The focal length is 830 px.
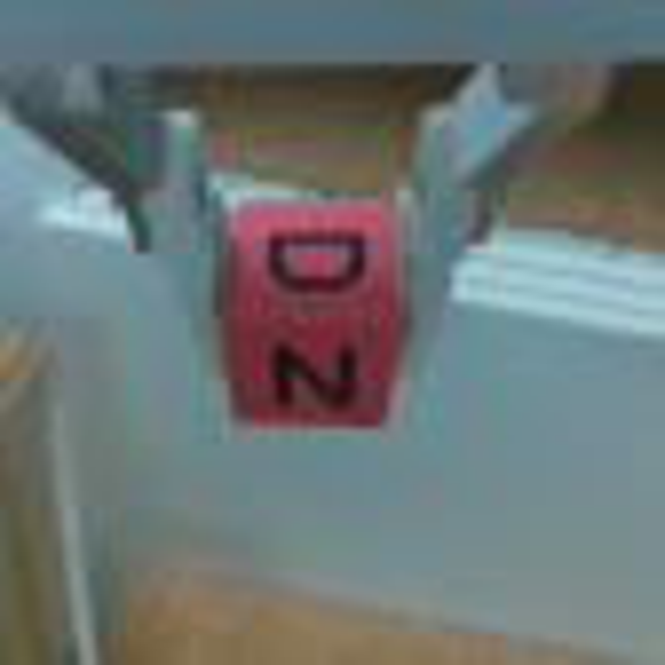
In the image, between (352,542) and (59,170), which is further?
(352,542)

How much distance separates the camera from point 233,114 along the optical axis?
1.400 feet

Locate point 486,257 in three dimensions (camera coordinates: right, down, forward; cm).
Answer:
(6.6, -3.5, 37.8)

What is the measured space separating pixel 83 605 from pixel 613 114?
450 mm

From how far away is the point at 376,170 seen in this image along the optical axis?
0.400m

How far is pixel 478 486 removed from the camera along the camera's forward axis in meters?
0.423

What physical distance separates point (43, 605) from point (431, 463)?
20.6cm

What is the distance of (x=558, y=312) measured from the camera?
35.3cm

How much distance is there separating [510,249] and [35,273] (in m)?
0.229

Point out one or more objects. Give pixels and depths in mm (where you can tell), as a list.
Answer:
- pink block (320, 328)
- cork strip (581, 170): 423 mm

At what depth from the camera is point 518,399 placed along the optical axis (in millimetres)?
383

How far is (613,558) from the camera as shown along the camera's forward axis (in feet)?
1.447

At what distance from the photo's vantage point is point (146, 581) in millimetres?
511

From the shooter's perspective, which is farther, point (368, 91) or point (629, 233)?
point (368, 91)

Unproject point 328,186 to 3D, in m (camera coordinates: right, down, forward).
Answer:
(-0.006, -0.068, 0.385)

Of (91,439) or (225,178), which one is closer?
(225,178)

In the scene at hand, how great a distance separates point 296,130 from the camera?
16.58 inches

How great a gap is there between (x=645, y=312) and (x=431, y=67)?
221 millimetres
